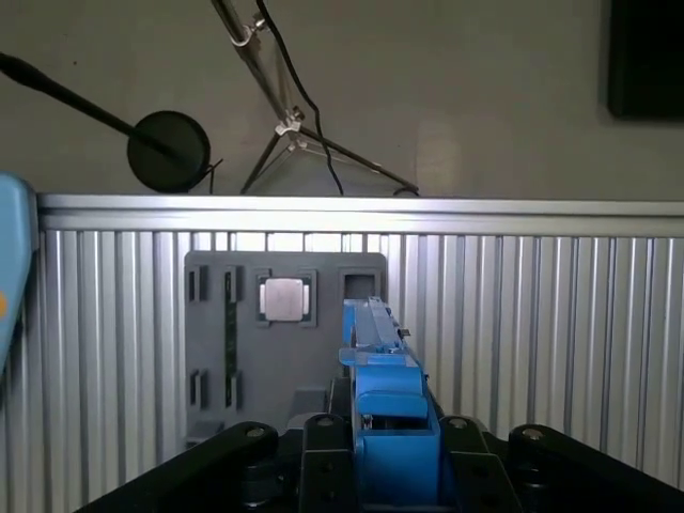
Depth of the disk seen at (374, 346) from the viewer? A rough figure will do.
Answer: About 15 cm.
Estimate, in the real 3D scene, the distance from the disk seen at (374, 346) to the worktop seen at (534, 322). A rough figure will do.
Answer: About 36 cm.
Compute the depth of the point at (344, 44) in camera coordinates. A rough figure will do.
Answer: About 124 cm.
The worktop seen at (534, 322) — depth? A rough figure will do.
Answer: About 44 cm.
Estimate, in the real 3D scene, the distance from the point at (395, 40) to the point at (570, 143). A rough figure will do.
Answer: About 60 cm.
